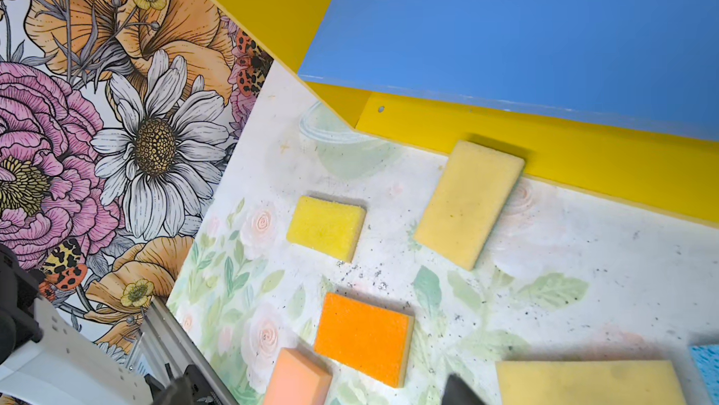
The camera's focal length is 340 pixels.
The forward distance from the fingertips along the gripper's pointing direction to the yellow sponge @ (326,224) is 0.35 m.
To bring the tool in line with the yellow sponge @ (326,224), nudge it right.
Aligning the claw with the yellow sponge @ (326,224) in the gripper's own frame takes 0.02 m to the right and 0.16 m down.
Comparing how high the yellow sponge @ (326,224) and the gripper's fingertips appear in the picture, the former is higher.
